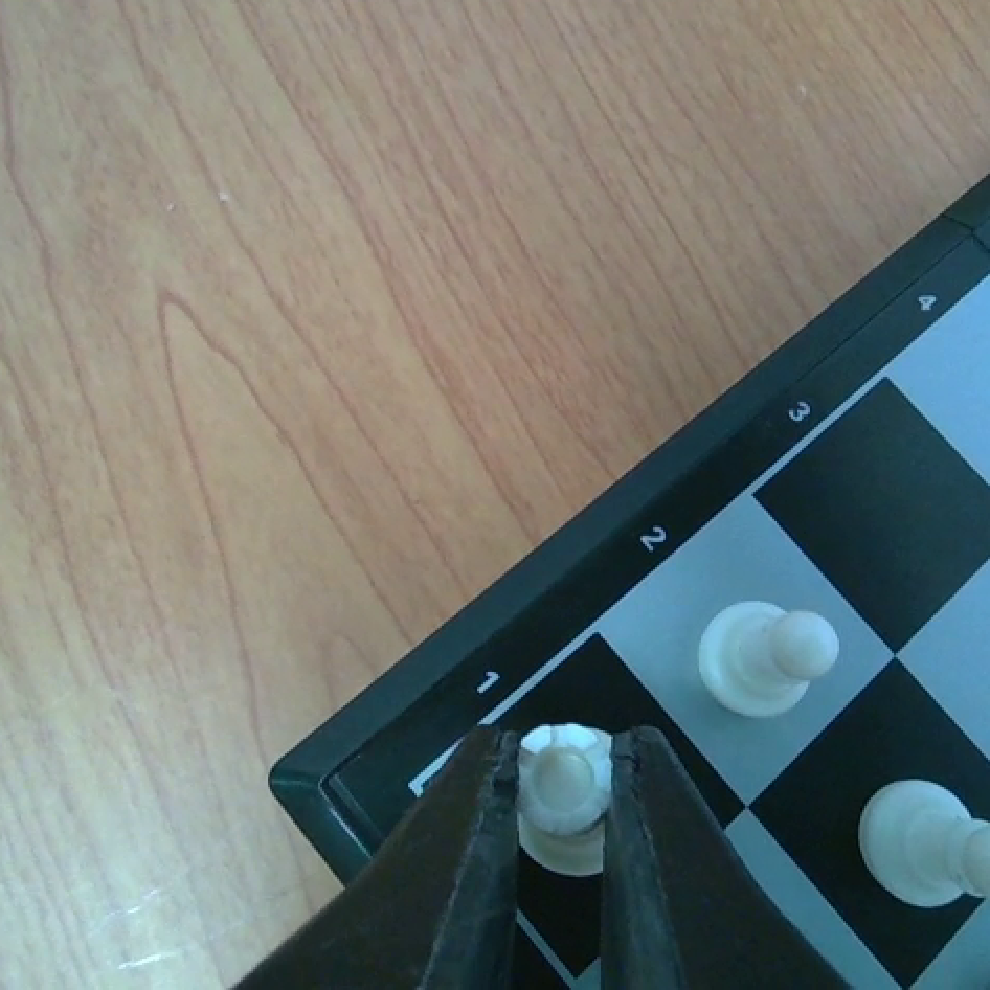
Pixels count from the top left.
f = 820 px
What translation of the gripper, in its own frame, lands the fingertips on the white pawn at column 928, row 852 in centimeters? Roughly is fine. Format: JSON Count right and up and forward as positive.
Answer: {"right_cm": 5, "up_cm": -2, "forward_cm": 0}
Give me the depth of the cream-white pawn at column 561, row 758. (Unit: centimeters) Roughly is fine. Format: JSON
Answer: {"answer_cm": 9}
